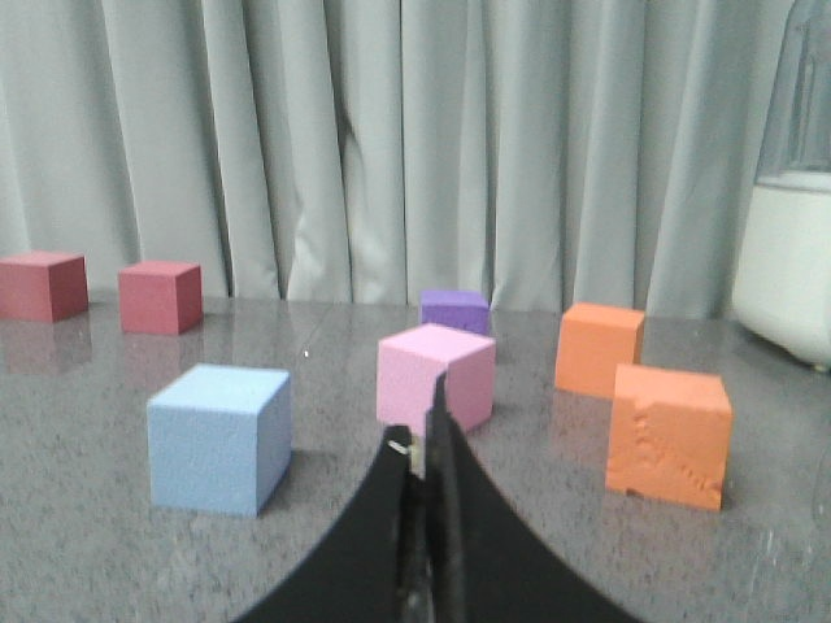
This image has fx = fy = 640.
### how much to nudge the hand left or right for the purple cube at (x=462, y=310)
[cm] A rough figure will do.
right: 4 centimetres

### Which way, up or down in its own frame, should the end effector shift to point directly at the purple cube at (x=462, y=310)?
down

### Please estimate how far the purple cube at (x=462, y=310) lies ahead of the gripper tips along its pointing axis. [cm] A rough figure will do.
approximately 42 centimetres

